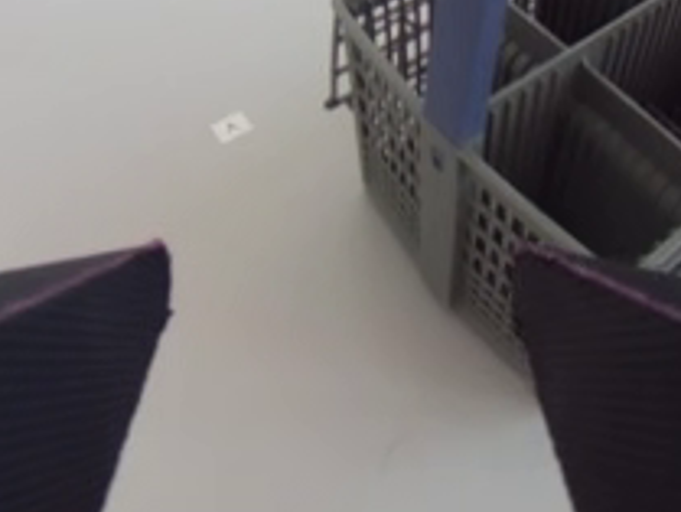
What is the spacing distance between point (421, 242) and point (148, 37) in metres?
0.232

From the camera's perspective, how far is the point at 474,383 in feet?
1.000

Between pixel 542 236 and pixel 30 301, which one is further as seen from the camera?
pixel 542 236

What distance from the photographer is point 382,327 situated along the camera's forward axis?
321mm

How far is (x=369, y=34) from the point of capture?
0.266 meters

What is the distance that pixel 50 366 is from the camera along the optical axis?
0.074 m

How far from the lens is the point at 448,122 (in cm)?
21.6

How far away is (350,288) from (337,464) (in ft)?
0.266

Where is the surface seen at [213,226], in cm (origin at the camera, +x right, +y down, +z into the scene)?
(-6.1, -1.3, 35.4)

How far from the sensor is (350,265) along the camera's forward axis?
1.106 feet

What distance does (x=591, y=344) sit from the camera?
0.087 m

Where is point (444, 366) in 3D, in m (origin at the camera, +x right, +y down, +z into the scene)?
(0.043, 0.048, 0.309)

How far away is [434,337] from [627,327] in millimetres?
242

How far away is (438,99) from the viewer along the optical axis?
21.2 centimetres

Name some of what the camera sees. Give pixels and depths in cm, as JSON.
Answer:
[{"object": "basket", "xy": [643, 73], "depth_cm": 27.8}]

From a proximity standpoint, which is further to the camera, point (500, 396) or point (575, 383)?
point (500, 396)

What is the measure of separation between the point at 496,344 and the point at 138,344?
0.750 feet

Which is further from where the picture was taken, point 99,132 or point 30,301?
point 99,132
